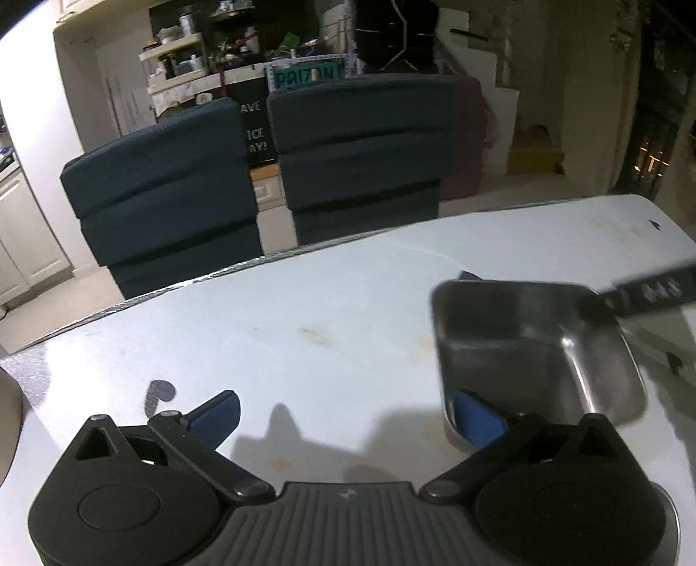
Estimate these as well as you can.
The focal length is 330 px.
Which is closest to the camera between the white table at (304, 314) and the square steel bowl at (535, 348)? Answer: square steel bowl
What's the camera depth reading for the spot at pixel (243, 163)? [inches] Round it. Number only. Answer: 20
Please give distance of the white table at (304, 314) from the square steel bowl at (535, 348). [inches] Round it. Number only. Answer: 7
Compute the depth of the spot at pixel (361, 357) in camera coordinates. [inches] Round it. Number only. Answer: 9
I want to know how far the spot at pixel (406, 60) is from the camera. [inches] Round it. Number only. Answer: 49
